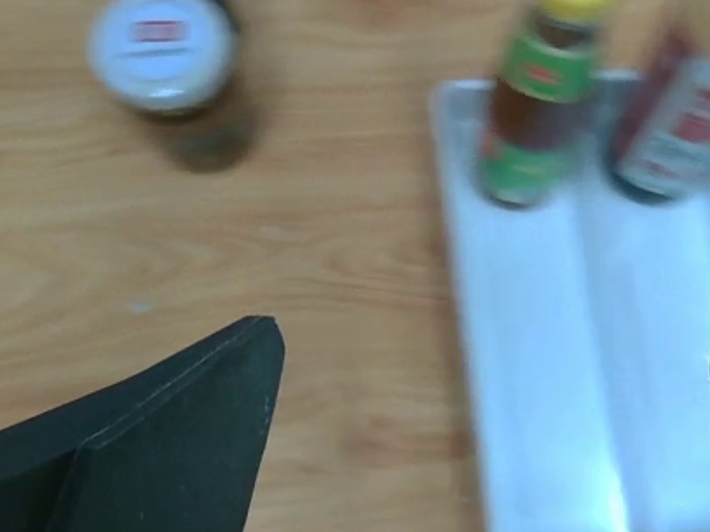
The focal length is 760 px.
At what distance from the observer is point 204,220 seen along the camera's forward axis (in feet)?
1.485

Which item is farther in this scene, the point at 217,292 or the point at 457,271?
the point at 217,292

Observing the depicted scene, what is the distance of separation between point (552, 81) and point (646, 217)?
161 mm

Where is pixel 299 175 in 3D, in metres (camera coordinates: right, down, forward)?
(-0.031, -0.053, 0.456)

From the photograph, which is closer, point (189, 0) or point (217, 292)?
point (189, 0)

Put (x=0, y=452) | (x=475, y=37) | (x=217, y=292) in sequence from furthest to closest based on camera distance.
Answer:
(x=475, y=37) > (x=217, y=292) > (x=0, y=452)

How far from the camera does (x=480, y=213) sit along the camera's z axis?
436 mm

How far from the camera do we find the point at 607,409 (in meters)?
0.400

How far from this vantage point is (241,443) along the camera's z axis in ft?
0.446

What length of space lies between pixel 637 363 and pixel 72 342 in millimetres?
309

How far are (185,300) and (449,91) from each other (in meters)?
0.187

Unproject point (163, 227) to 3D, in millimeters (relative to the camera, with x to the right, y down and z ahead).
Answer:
(-106, -22, 453)

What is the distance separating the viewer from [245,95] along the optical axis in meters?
0.440

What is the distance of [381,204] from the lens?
1.466 ft

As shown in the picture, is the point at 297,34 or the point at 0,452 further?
the point at 297,34

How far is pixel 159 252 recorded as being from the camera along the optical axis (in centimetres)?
44.9

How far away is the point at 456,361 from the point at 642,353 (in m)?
0.106

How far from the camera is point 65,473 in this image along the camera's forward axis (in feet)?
0.281

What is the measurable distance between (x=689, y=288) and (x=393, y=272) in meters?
0.173

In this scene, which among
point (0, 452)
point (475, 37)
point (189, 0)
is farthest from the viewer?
point (475, 37)

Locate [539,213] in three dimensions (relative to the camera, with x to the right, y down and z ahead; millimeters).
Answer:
(109, -31, 433)

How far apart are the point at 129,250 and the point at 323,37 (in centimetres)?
17.3

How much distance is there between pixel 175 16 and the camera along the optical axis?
379 millimetres
